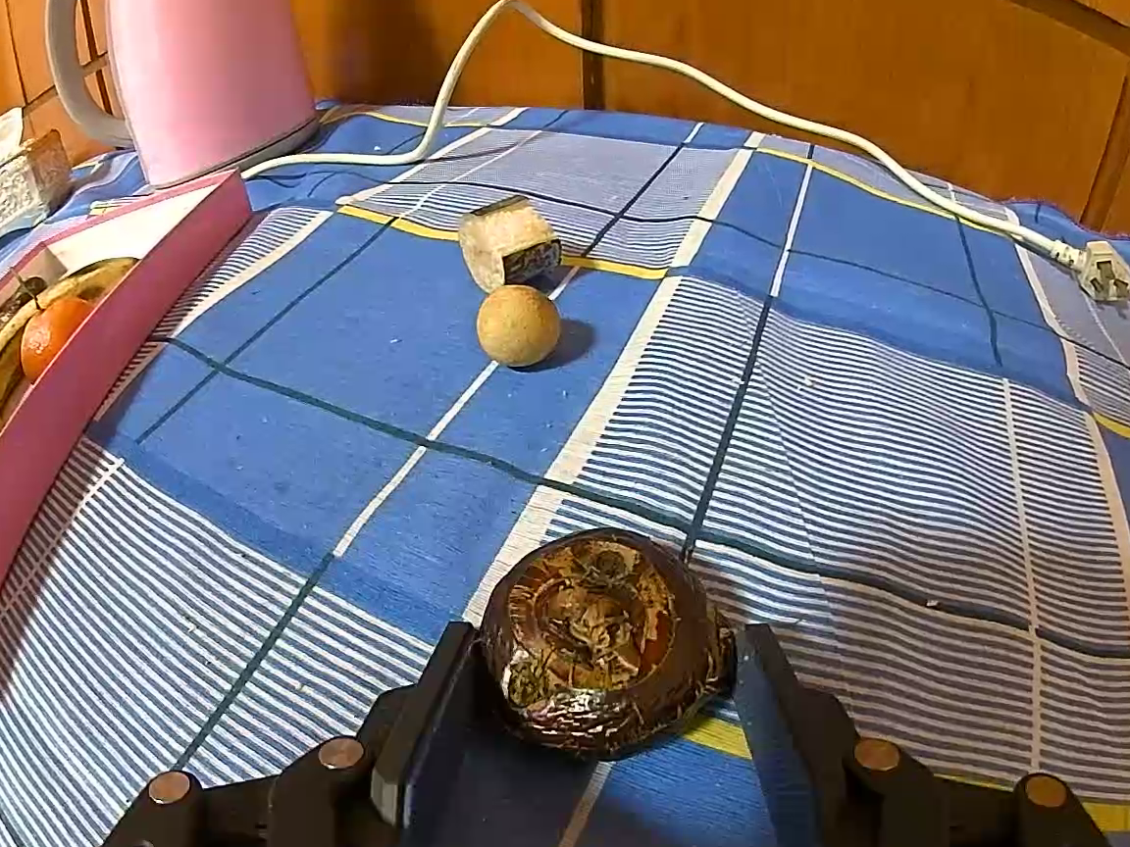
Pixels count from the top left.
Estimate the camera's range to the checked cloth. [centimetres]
16.7 cm
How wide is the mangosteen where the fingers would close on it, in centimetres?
4.3 cm
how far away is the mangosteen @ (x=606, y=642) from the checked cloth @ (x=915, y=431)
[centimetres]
12.3 cm
